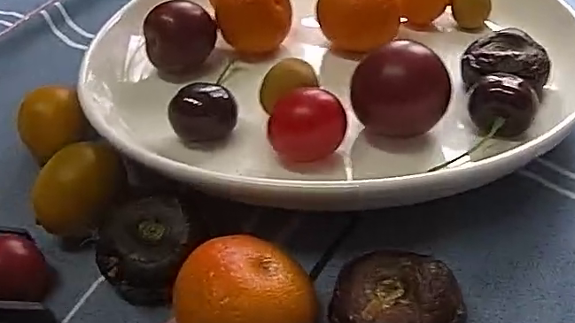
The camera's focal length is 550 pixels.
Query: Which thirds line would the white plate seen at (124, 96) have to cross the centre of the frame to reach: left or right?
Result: right
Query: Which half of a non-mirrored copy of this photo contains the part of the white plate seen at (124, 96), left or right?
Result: left
